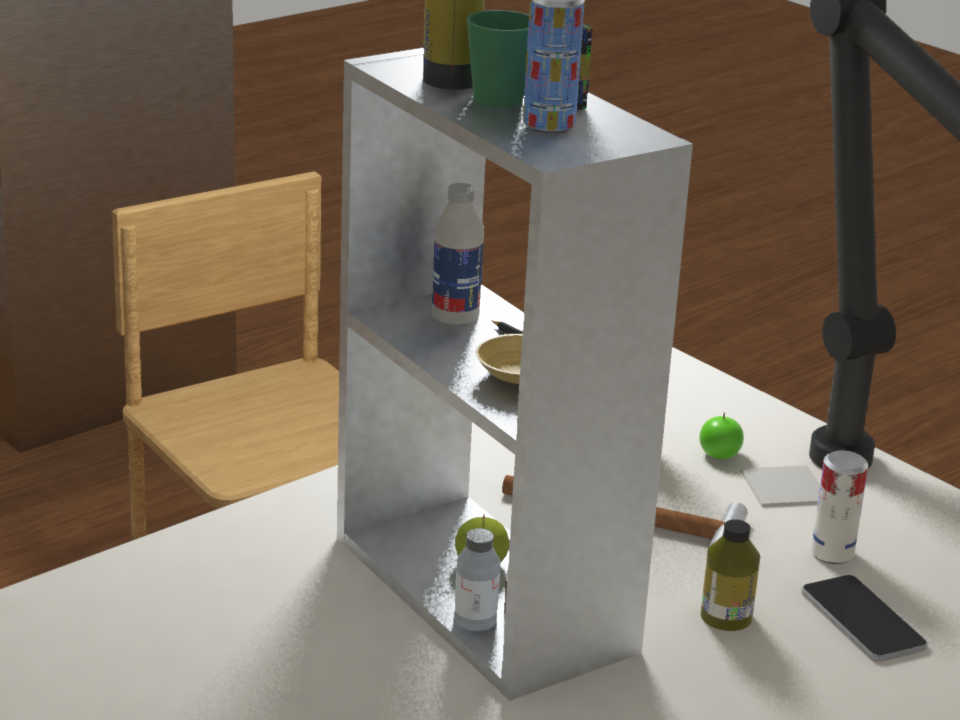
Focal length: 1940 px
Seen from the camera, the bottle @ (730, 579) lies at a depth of 7.2 ft.
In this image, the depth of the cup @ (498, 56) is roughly 6.4 ft.
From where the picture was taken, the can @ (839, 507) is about 7.7 ft away.
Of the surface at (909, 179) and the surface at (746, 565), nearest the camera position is the surface at (746, 565).
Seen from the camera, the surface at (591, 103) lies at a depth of 6.6 ft.
